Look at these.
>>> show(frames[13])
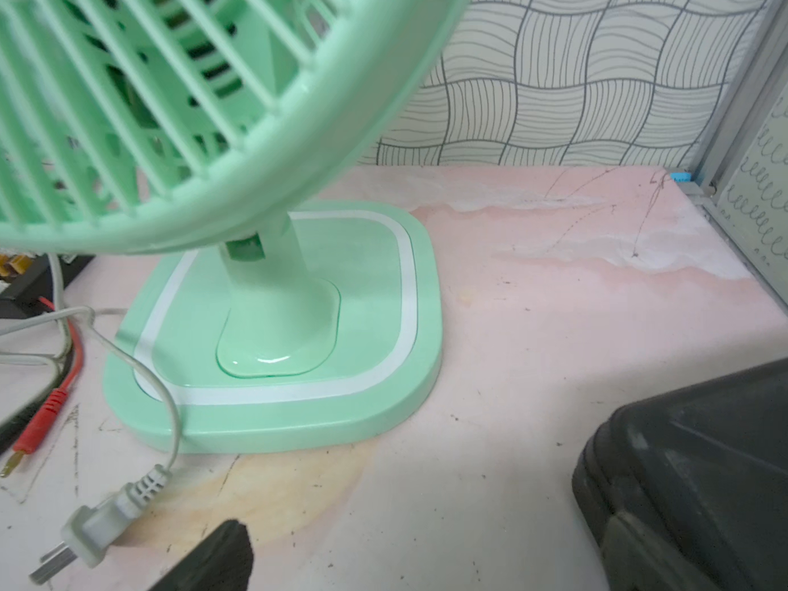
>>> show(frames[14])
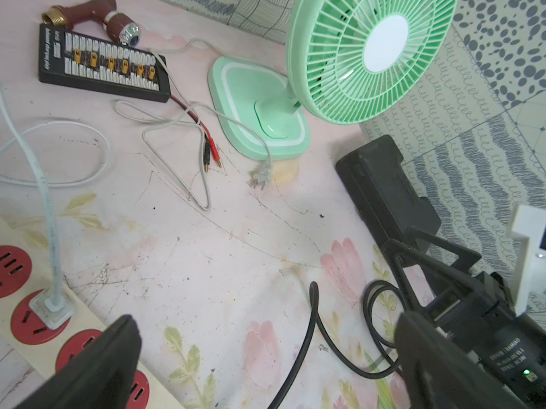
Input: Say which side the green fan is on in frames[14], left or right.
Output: right
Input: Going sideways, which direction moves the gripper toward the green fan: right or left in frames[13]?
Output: left
